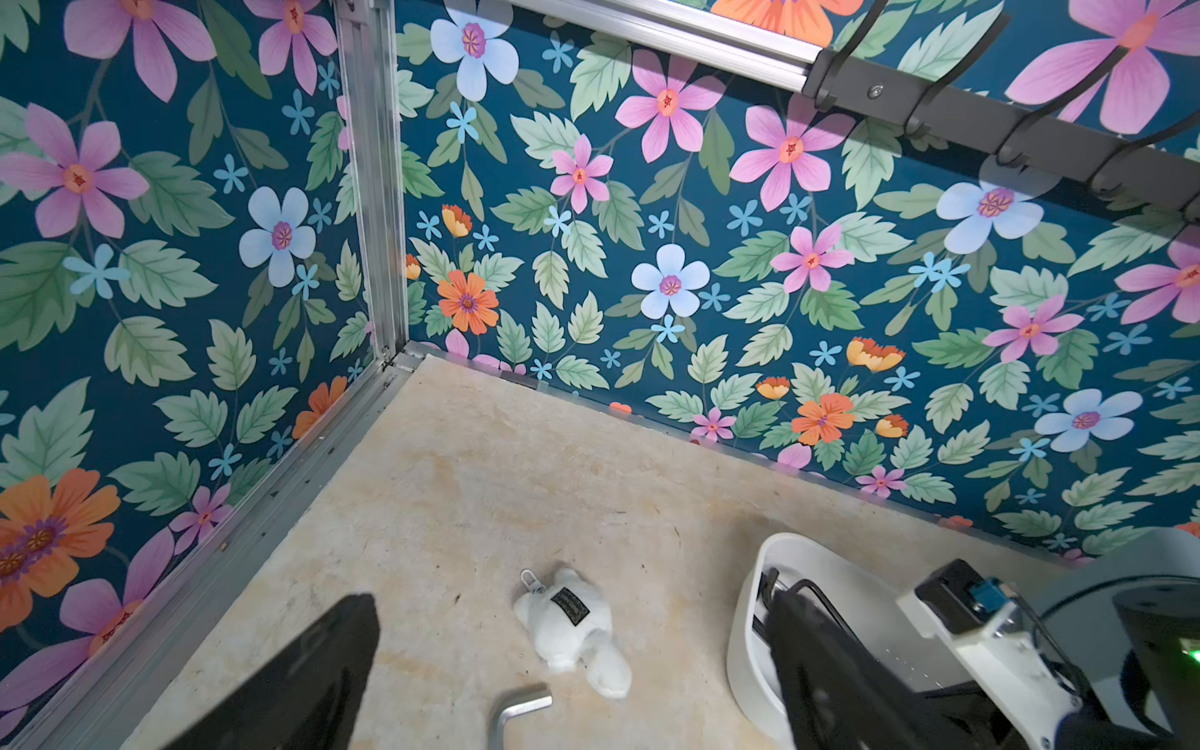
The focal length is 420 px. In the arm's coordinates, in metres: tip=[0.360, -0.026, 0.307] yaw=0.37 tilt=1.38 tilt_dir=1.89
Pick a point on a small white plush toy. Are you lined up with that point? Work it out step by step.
Small white plush toy: at (564, 613)
Going straight down, the gripper lands: below the image
Gap right in the image ≈ 0.045 m
Gap up in the image ≈ 0.112 m
Image right, in the arm's axes = (cos(yaw), sin(yaw)) = (cos(0.37), sin(0.37)) = (0.932, 0.362)
Image up, in the arm's axes = (-sin(yaw), cos(yaw)) = (-0.362, 0.932)
Move = gap right × image right + gap up × image up = 0.045 × (0.932, 0.362) + 0.112 × (-0.362, 0.932) = (0.001, 0.121) m
New position = tip + move = (0.360, -0.026) + (0.001, 0.121) = (0.361, 0.095) m
Distance to move = √(0.001² + 0.121²) = 0.121 m
Lined up (within 0.02 m)? 0.121 ≥ 0.02, so no
